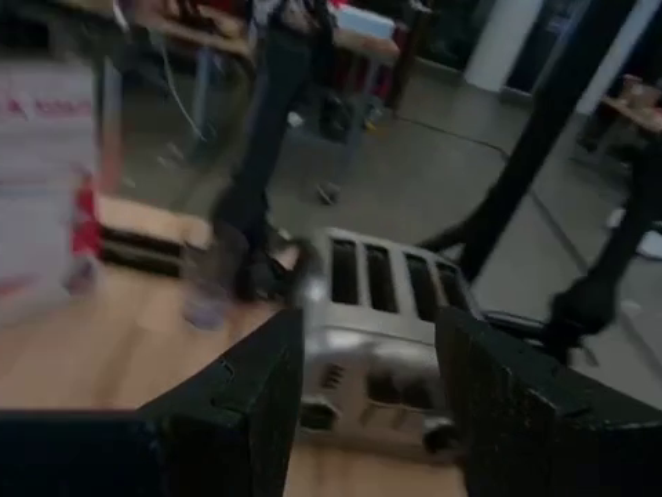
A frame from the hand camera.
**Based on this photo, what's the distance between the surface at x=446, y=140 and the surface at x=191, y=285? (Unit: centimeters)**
Best guess: 449.0 centimeters.

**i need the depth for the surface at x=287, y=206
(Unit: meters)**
About 2.712 meters from the camera.

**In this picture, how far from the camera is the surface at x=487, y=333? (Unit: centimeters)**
Close to 8.9 centimeters.

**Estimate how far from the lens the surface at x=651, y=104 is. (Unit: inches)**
187.5 inches or so.

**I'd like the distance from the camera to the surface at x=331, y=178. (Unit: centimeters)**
I'd say 312.5 centimeters.

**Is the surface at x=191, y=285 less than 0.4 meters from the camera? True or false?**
False

